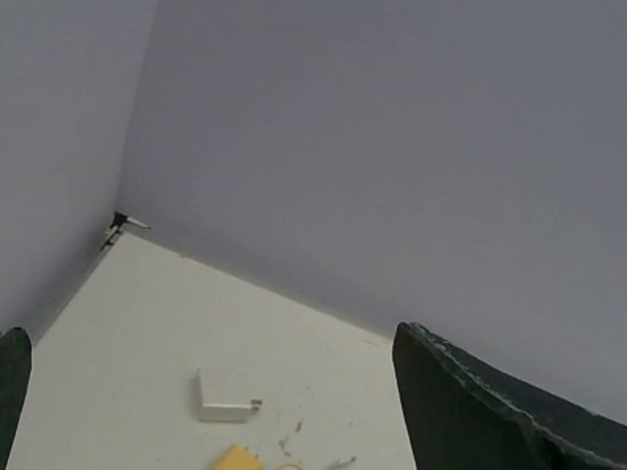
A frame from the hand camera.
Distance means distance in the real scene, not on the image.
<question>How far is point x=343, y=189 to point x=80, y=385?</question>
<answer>around 0.394m</answer>
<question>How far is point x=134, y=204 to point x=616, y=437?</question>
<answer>around 0.848m</answer>
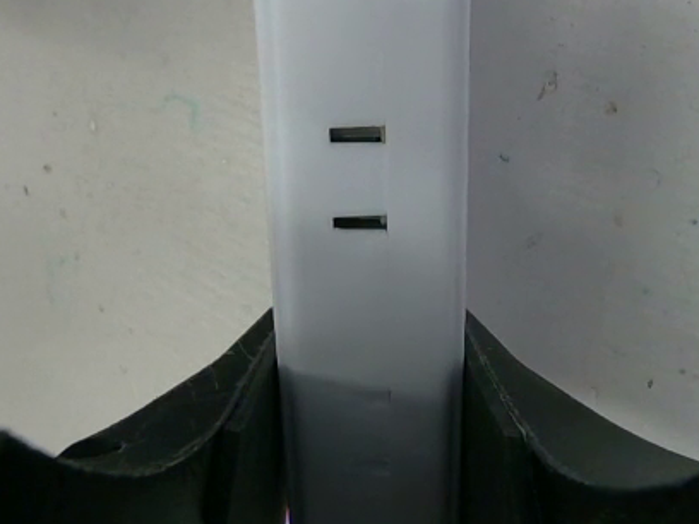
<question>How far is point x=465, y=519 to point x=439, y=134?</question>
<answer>around 0.065m</answer>
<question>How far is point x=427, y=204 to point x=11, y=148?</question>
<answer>around 0.196m</answer>
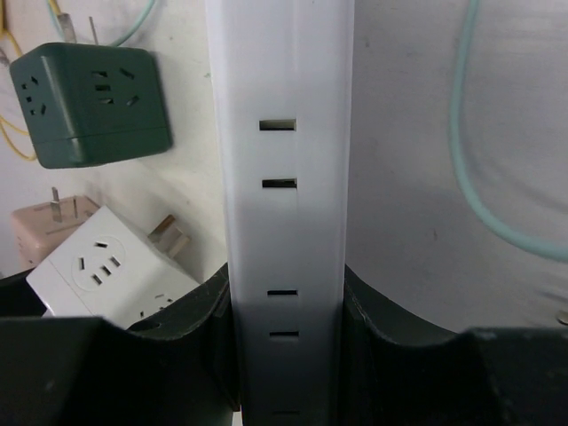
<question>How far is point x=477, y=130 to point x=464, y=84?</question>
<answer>around 0.015m</answer>
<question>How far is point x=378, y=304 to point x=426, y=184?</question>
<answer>around 0.060m</answer>
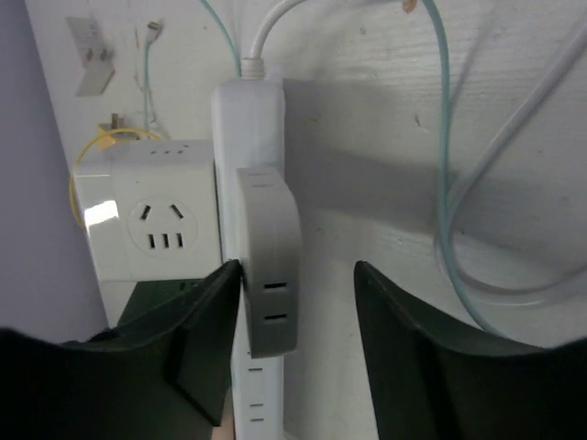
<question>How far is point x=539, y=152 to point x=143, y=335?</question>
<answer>around 0.144m</answer>
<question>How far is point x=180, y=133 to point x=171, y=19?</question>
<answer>around 0.085m</answer>
